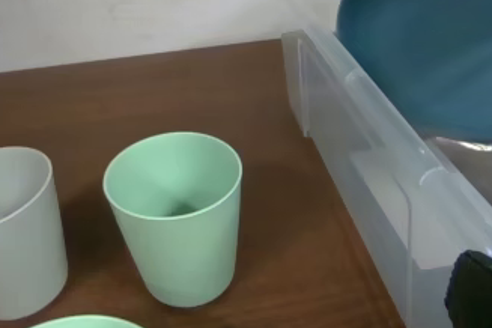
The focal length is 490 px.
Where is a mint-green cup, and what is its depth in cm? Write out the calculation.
Position in the image: (175, 175)
Edges: (173, 133), (173, 304)
Span in the image = 304 − 133 = 171 px
Physical span ≈ 10.1 cm
Depth = focal length × physical span / span in the image = 490 × 10.1 / 171 = 28.9 cm
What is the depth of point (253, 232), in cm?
34.1
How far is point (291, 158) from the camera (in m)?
0.411
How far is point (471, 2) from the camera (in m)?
0.356
